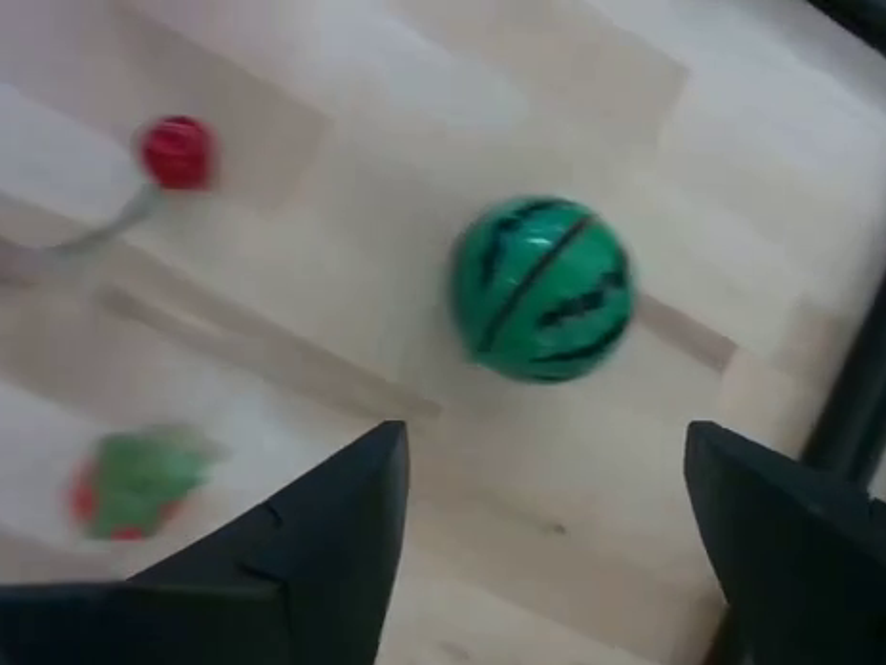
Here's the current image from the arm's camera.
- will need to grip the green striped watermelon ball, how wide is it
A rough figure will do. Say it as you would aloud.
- six centimetres
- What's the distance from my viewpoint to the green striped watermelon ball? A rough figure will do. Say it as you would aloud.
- eighteen centimetres
